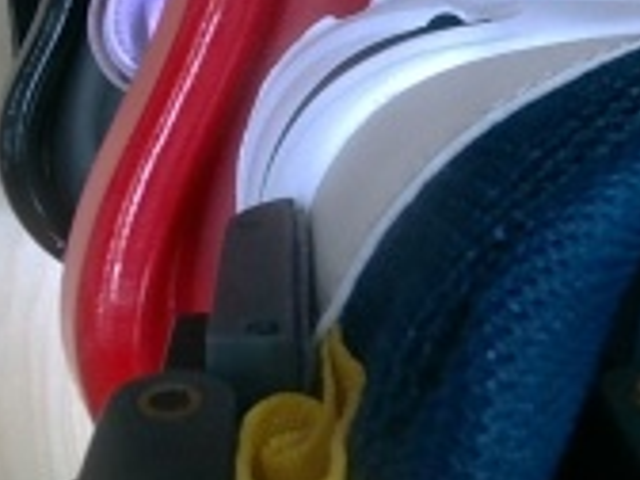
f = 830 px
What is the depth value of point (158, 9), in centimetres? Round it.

31 centimetres.

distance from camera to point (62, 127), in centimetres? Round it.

34 centimetres.

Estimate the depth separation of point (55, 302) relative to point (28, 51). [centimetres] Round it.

13 centimetres.

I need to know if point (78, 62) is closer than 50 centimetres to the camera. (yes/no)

Yes.

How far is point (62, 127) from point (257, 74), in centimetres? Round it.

21 centimetres.

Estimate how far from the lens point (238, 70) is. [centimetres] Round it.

15 centimetres.

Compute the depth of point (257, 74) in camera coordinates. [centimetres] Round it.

15 centimetres.

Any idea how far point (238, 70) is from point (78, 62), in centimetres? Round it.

20 centimetres.

